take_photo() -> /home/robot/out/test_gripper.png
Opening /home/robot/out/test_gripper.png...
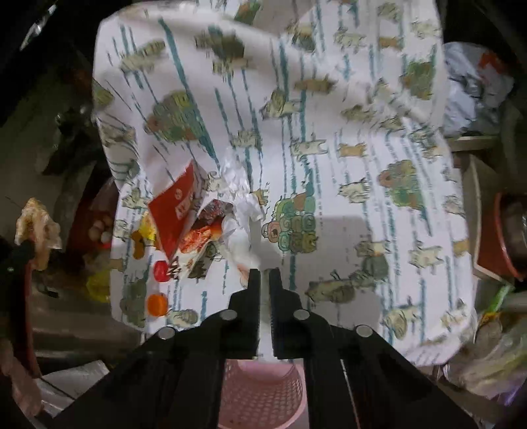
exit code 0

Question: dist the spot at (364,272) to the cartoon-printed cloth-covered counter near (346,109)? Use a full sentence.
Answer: A string stretched from the spot at (364,272) to the cartoon-printed cloth-covered counter near (346,109) would measure 0.191 m.

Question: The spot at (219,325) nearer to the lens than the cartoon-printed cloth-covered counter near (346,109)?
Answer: Yes

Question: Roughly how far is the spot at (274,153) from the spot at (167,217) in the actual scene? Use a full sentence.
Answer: The actual distance between the spot at (274,153) and the spot at (167,217) is close to 0.164 m.

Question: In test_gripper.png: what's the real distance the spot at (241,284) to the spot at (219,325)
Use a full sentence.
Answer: The Euclidean distance from the spot at (241,284) to the spot at (219,325) measures 0.154 m.

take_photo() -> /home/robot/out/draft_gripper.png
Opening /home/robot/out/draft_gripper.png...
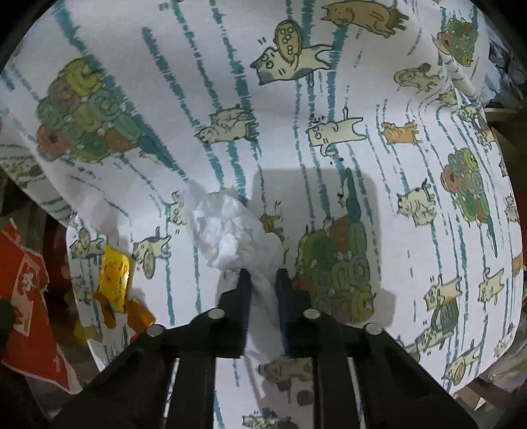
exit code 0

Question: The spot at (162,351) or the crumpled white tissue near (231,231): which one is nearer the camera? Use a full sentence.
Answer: The nearer to the camera, of the spot at (162,351) and the crumpled white tissue near (231,231), is the spot at (162,351).

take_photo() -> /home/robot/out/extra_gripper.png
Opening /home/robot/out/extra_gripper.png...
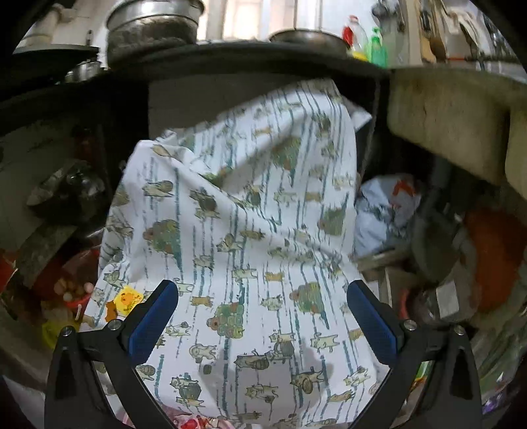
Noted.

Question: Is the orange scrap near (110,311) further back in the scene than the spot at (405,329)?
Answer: Yes

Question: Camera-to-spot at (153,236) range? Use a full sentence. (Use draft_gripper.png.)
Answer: From the lens, the spot at (153,236) is about 0.168 m away.

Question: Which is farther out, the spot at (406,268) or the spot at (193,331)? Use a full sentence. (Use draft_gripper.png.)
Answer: In terms of distance to the camera, between the spot at (406,268) and the spot at (193,331) the larger belongs to the spot at (406,268).

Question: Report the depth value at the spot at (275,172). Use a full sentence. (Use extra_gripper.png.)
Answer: The photo places the spot at (275,172) at a depth of 0.423 m.

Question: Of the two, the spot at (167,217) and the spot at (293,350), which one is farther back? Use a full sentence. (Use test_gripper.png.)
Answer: Of the two, the spot at (167,217) and the spot at (293,350), the farther is the spot at (167,217).

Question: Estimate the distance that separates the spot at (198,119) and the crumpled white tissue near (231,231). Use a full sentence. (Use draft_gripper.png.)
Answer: Going straight from the spot at (198,119) to the crumpled white tissue near (231,231) covers 0.072 m.

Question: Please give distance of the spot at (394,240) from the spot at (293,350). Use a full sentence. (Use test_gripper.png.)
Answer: The real-world distance between the spot at (394,240) and the spot at (293,350) is approximately 0.195 m.

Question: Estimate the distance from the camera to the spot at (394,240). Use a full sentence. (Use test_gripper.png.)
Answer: The spot at (394,240) is at a depth of 0.198 m.

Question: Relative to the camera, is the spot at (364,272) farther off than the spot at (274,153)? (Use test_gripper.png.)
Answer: No

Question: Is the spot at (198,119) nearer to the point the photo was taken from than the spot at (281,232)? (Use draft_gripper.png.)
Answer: Yes

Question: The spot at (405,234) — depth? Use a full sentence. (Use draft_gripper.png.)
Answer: The spot at (405,234) has a depth from the camera of 0.123 m.

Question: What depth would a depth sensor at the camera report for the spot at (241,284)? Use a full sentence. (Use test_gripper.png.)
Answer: The spot at (241,284) lies at roughly 0.221 m from the camera.

